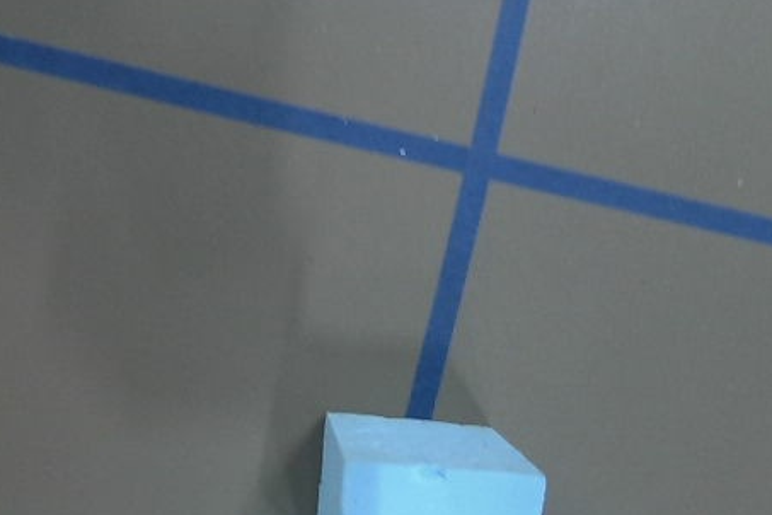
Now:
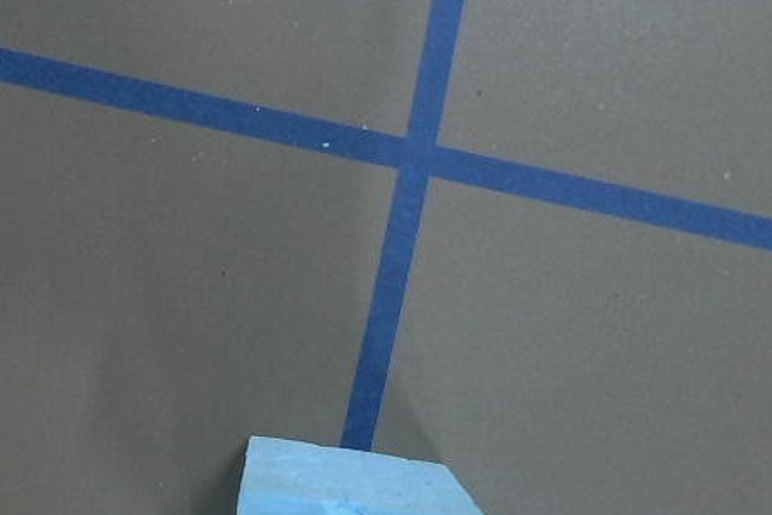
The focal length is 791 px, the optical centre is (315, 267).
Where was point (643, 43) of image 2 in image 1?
[673, 67]
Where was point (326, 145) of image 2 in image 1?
[402, 152]
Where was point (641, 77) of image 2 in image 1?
[671, 97]
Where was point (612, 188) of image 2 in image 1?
[644, 192]
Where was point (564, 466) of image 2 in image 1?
[597, 427]
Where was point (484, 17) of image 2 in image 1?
[540, 43]
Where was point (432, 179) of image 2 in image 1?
[491, 183]
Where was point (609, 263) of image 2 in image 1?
[639, 256]
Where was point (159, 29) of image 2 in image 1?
[260, 50]
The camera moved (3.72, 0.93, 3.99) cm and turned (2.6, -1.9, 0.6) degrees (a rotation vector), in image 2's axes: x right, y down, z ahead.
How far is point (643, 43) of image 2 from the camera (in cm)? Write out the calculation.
Match in image 1: (673, 67)
Lens distortion: small
With the camera's turn undone = (673, 67) rotated by (-2.6, 1.9, -0.6) degrees = (699, 98)
Parallax in x = 699 - 643 = 56 px
Pixels from centre = 699 - 315 = 384 px
Depth = (focal length × move right - pixels from centre × move ahead) / parallax = (791 × 3.72 - 384 × 3.99) / 56 = (2942.52 - 1532.16) / 56 = 1410.36 / 56 = 25.2 cm
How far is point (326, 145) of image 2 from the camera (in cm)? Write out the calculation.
Match in image 1: (402, 152)
Lens distortion: small
With the camera's turn undone = (402, 152) rotated by (-2.6, 1.9, -0.6) degrees = (427, 187)
Parallax in x = 427 - 326 = 101 px
Pixels from centre = 427 - 315 = 112 px
Depth = (focal length × move right - pixels from centre × move ahead) / parallax = (791 × 3.72 - 112 × 3.99) / 101 = (2942.52 - 446.88) / 101 = 2495.64 / 101 = 24.7 cm
